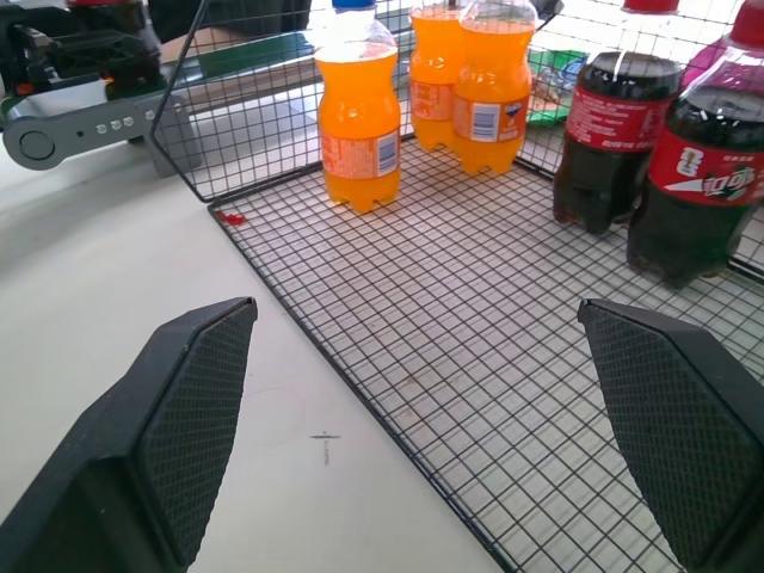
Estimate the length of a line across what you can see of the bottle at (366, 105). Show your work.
Actual size ≈ 5.6 cm
Edges: (318, 108), (397, 104)
Size in the image = √((397 - 318)² + (108 - 104)²) = 79 px
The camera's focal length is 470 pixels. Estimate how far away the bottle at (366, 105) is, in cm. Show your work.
Distance from the camera = focal length × actual size / size in the image = 470 × 5.6 / 79 = 33.3 cm
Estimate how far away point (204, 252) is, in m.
0.355
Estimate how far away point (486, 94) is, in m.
0.366
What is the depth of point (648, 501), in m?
0.077
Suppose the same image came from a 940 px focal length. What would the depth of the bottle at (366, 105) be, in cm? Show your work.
Distance from the camera = focal length × actual size / size in the image = 940 × 5.6 / 79 = 66.6 cm
